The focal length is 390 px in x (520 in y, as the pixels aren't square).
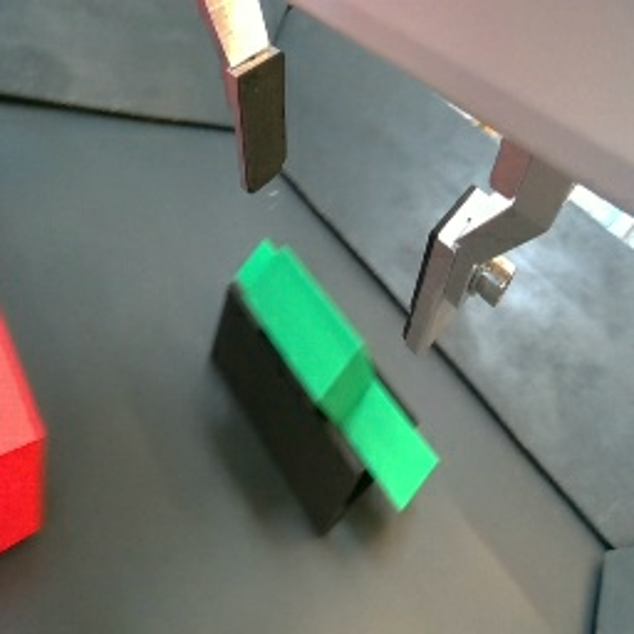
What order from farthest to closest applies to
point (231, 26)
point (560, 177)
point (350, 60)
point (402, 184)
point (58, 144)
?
point (350, 60), point (402, 184), point (58, 144), point (231, 26), point (560, 177)

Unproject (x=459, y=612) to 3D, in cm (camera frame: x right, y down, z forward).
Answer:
(9.1, 13.4, 23.3)

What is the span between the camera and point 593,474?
0.347 meters

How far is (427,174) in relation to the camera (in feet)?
1.539

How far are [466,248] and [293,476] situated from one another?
0.544 feet

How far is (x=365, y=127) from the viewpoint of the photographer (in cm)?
50.7

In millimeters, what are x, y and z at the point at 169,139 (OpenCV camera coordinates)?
(-162, -156, 446)

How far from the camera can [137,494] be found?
0.643 ft

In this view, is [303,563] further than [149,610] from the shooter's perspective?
Yes

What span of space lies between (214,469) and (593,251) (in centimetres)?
41.5

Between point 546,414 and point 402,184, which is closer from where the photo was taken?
point 546,414

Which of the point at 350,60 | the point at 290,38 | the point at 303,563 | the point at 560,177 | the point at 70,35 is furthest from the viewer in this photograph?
the point at 290,38

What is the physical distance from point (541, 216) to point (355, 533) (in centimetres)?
19.2

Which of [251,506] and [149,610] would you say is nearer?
[149,610]

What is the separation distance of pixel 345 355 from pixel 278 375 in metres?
0.057

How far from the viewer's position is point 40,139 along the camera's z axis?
0.341 m

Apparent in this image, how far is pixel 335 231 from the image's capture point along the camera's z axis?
0.487 m

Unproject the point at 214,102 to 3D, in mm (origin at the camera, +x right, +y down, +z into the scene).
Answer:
(-125, -214, 509)

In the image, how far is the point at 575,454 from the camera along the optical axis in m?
0.354

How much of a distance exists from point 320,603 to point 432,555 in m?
0.088

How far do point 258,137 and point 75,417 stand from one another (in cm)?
15.1

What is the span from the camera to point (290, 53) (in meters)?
0.575

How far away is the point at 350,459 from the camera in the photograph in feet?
0.663
